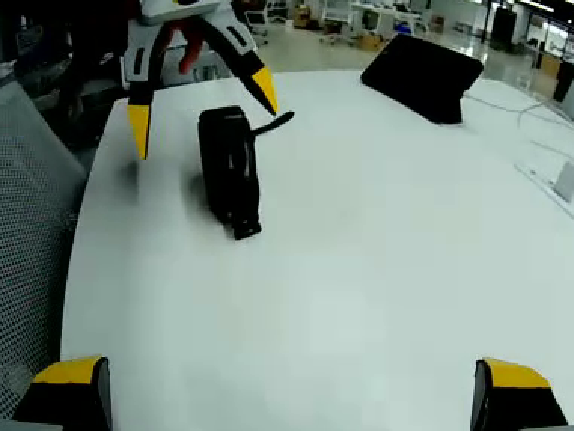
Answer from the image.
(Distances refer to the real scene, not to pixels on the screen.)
d(the point at (419, 430), the point at (267, 300)) = 138 mm
the point at (125, 395) z distance from camera = 161 mm
closer to viewer the point at (267, 300) vs the point at (106, 192) = the point at (267, 300)
est. distance the point at (306, 305) to the point at (418, 321) = 83 mm
the point at (419, 430) depth = 150 mm
point-to-point distance the point at (125, 395)–the point at (106, 192) = 227 mm
